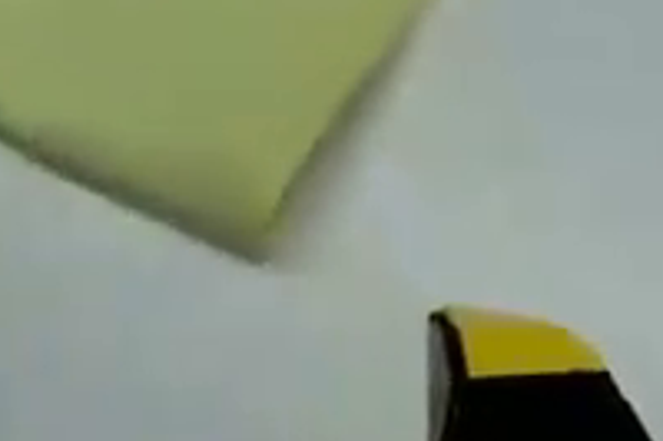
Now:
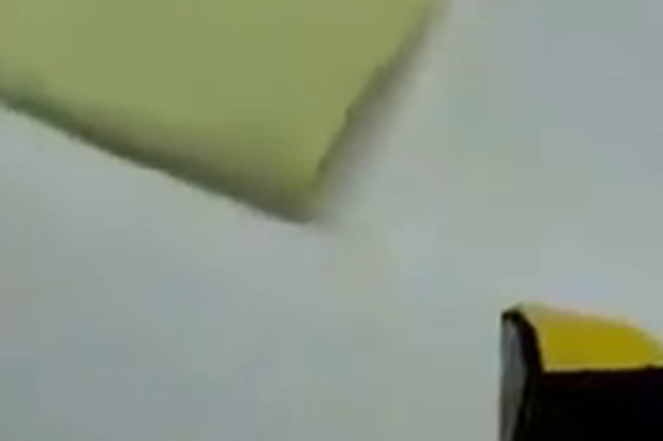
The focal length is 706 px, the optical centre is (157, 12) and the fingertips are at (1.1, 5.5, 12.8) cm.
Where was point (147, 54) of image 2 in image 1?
[101, 63]
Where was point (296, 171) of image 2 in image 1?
[255, 204]
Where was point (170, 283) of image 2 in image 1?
[115, 326]
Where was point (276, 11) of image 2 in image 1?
[243, 14]
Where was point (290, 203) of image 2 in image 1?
[246, 241]
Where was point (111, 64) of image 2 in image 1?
[62, 74]
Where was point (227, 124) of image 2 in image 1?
[184, 145]
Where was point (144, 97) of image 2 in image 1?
[97, 111]
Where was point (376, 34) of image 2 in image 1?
[356, 37]
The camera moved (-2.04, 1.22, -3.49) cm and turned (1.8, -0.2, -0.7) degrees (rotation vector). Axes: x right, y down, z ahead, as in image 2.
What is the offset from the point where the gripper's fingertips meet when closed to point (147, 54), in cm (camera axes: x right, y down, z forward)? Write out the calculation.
Match in image 1: (101, 63)
Lens distortion: small
With the camera's turn undone = (101, 63) rotated by (-1.8, 0.2, 0.7) degrees = (103, 85)
Disparity in x = 103 − 147 = -44 px
Pixels from centre = 103 − 157 = -54 px
Depth = (focal length × move right − pixels from centre × move ahead) ÷ disparity = (706 × (-2.04) − (-54) × (-3.49)) ÷ (-44) = (-1440.24 − 188.46) ÷ (-44) = -1628.7 ÷ (-44) = 37.0 cm
Right of the camera = (x − centre x) × depth ÷ focal length = (147 − 157) × 37.0 ÷ 706 = -0.5 cm
Down from the camera = (y − centre y) × depth ÷ focal length = (54 − 12) × 37.0 ÷ 706 = 2.2 cm
From the fingertips = (right, down, depth) − fingertips = (-0.5, 2.2, 37.0) − (1.1, 5.5, 12.8) = (-1.6, -3.3, 24.2) cm
Would the fingertips close on that exact spot? no
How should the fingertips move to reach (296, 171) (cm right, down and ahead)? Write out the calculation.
Match in image 1: (255, 204)
Lens distortion: small
With the camera's turn undone = (255, 204) rotated by (-1.8, 0.2, 0.7) degrees = (256, 229)
Disparity in y = 229 − 171 = 58 px
Pixels from centre = 229 − 12 = 217 px
Depth = (focal length × move down − pixels from centre × move ahead) ÷ disparity = (706 × 1.22 − 217 × (-3.49)) ÷ 58 = (861.32 − (-757.33)) ÷ 58 = 1618.65 ÷ 58 = 27.9 cm
Right of the camera ≈ 5.7 cm
Down from the camera ≈ 6.5 cm
From the fingertips = (right, down, depth) − fingertips = (5.7, 6.5, 27.9) − (1.1, 5.5, 12.8) = (4.6, 1.0, 15.1) cm
Would the fingertips close on that exact spot? no
